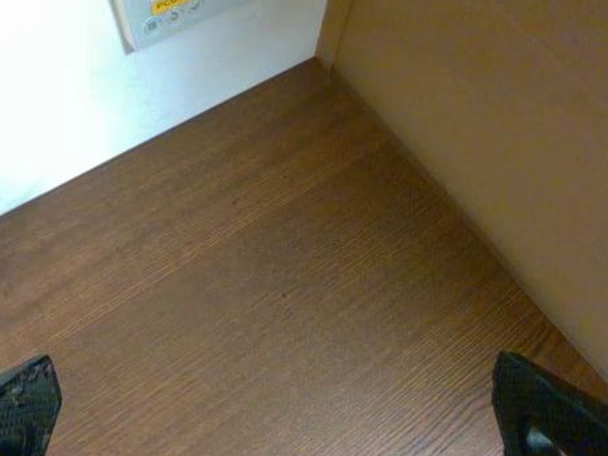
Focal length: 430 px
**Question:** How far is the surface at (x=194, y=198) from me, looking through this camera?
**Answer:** About 0.450 m

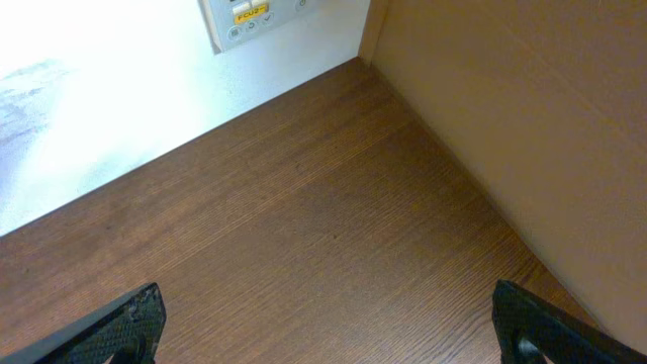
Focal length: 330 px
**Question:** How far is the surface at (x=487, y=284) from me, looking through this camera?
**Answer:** About 0.415 m

